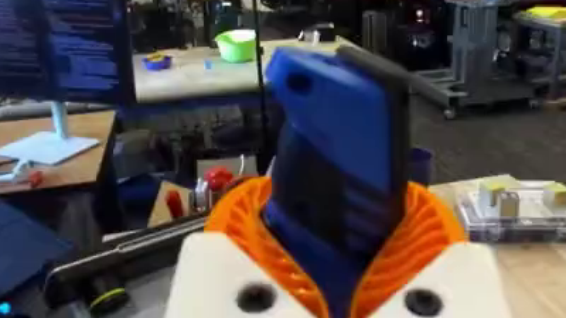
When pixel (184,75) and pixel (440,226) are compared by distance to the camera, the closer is pixel (440,226).
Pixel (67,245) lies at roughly 0.87m from the camera.
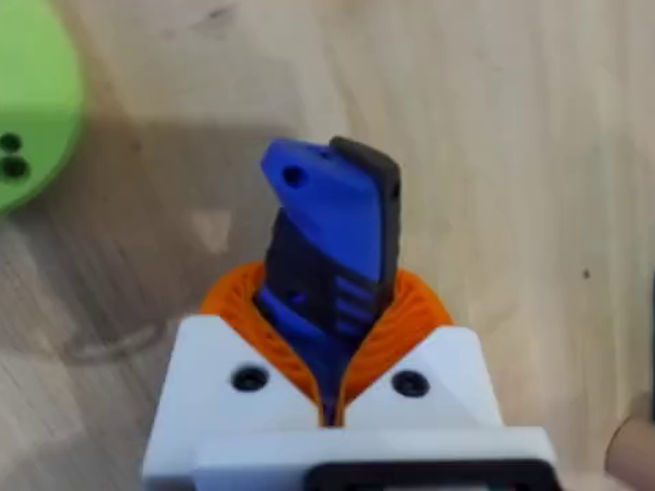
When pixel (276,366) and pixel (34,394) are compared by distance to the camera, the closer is pixel (276,366).
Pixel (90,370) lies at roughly 0.20m from the camera.
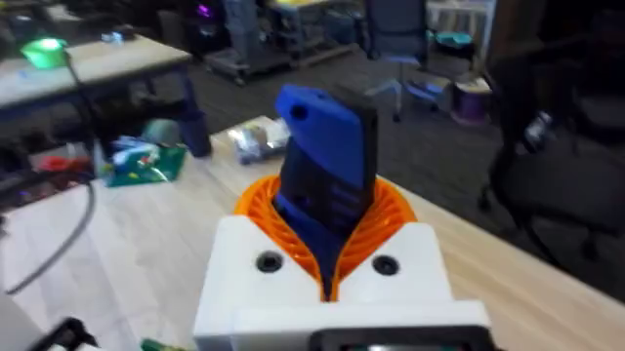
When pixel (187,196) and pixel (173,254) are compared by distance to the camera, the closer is pixel (173,254).
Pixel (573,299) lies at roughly 0.51m from the camera.
